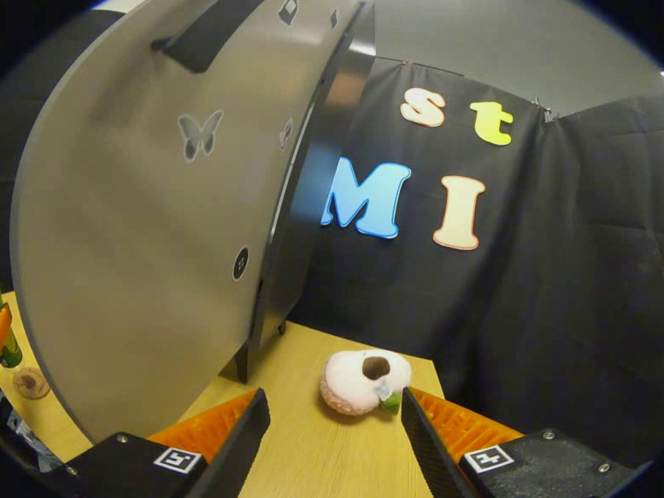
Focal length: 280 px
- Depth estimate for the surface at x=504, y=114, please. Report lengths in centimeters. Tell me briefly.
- The surface at x=504, y=114 appears at a camera distance of 88.4 centimeters.
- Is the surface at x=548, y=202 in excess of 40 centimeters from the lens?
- Yes.
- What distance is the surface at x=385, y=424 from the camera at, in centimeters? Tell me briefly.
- The surface at x=385, y=424 is at a depth of 41.3 centimeters.
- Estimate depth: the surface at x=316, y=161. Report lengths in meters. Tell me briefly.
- The surface at x=316, y=161 lies at roughly 0.433 meters from the camera.
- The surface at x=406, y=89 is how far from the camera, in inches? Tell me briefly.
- From the viewpoint of this photo, the surface at x=406, y=89 is 36.8 inches away.
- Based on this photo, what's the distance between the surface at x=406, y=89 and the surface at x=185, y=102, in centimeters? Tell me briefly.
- Measured in 3D, the distance from the surface at x=406, y=89 to the surface at x=185, y=102 is 111.9 centimeters.
